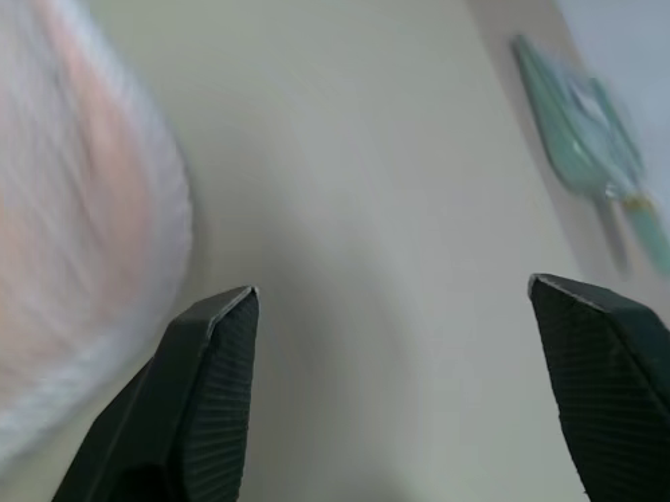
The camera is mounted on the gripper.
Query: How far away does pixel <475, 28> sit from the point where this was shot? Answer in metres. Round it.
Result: 0.38 m
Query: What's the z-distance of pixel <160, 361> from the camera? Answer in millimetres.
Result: 68 mm
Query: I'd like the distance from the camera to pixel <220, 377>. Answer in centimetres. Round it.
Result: 7 cm
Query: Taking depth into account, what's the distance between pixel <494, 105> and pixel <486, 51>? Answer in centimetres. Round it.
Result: 5 cm
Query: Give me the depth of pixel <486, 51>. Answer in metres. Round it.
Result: 0.37 m
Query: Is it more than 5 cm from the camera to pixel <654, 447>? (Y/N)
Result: Y
